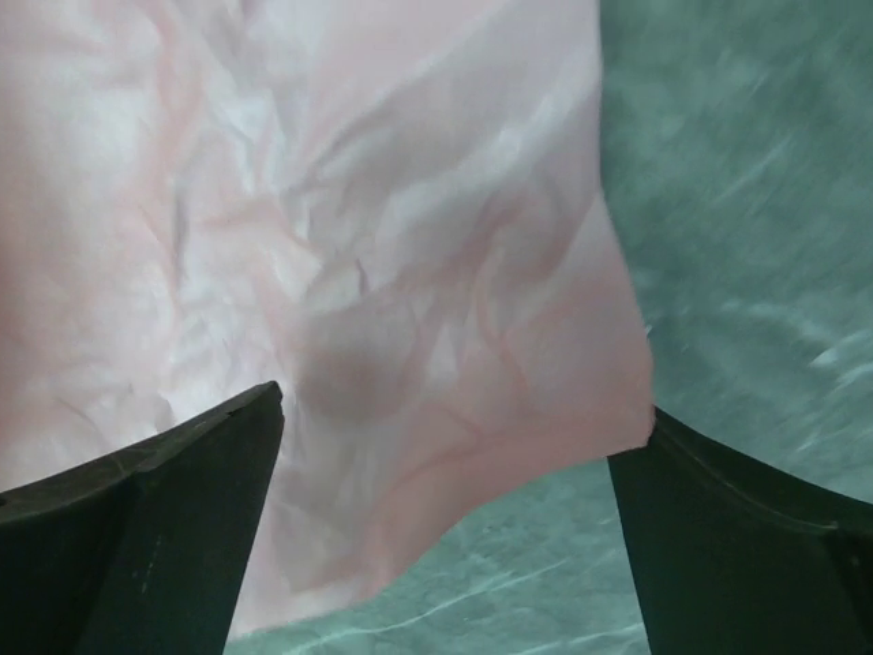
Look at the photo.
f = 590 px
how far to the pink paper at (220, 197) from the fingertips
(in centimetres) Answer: Looks like 8.2 centimeters.
